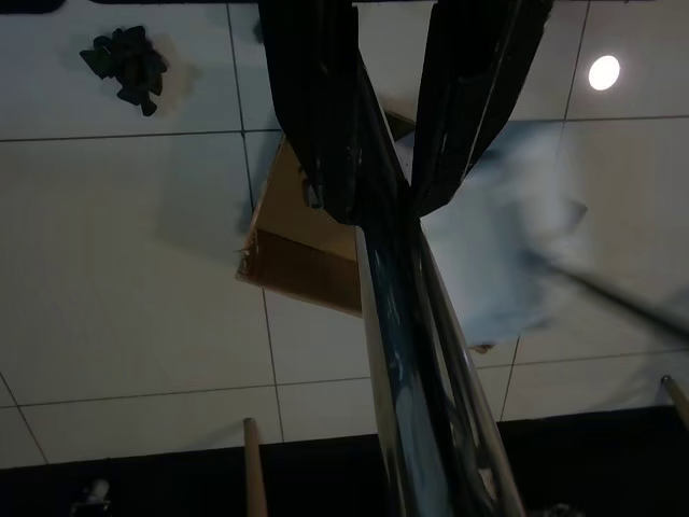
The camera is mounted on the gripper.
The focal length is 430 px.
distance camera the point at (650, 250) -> about 83.0 centimeters
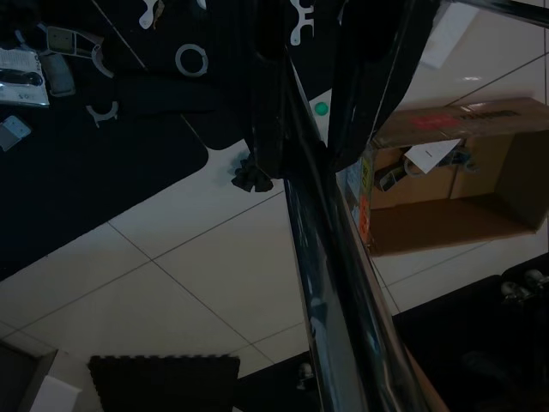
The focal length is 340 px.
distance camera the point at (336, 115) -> about 8.5 centimeters
